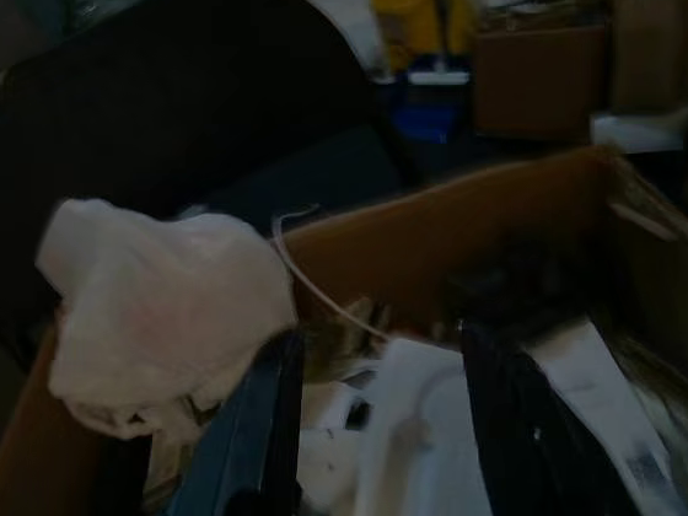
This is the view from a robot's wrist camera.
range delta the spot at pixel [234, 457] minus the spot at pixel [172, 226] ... -10.4 inches
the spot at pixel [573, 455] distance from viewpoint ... 2.8 inches
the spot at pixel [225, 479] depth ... 2.6 inches
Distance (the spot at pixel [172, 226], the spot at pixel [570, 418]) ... 11.8 inches
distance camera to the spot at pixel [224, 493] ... 2.6 inches
